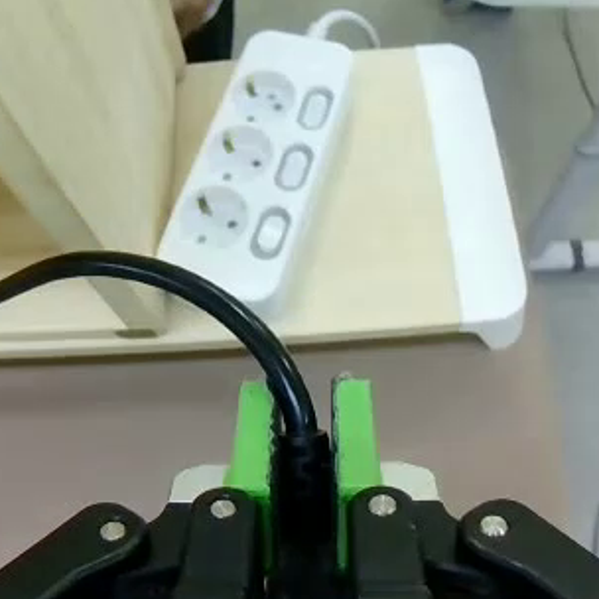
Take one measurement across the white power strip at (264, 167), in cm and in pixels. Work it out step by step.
Physical span ≈ 7.4 cm
Edges: (202, 144), (319, 187)
Apparent span = √((319 − 202)² + (187 − 144)²) = 125 px
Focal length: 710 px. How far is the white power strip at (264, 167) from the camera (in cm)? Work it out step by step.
Depth = focal length × physical span / apparent span = 710 × 7.4 / 125 = 42.0 cm
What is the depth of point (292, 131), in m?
0.41
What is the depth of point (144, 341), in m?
0.39
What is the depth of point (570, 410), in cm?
129.3
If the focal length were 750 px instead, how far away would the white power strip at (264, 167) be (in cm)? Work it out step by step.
Depth = focal length × physical span / apparent span = 750 × 7.4 / 125 = 44.4 cm
